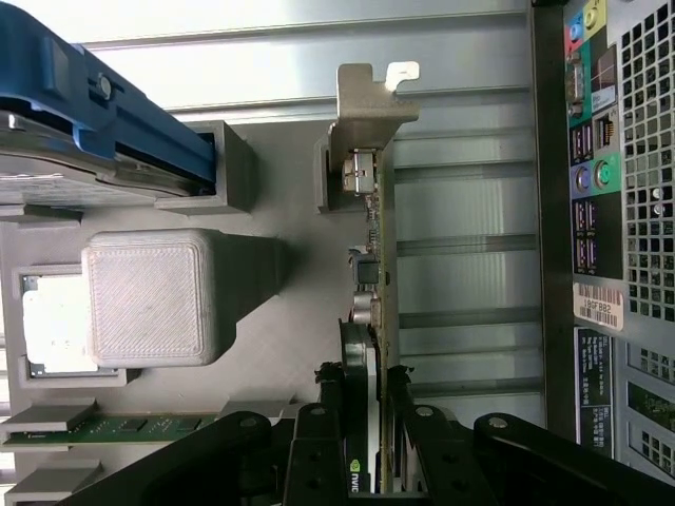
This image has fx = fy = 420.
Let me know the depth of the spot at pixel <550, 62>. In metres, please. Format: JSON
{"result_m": 0.203}
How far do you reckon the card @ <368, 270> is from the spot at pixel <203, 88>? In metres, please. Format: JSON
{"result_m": 0.151}
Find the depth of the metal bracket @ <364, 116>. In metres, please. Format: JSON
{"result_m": 0.117}
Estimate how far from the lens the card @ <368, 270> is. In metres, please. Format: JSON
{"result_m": 0.150}
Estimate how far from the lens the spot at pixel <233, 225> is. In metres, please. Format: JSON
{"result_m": 0.223}
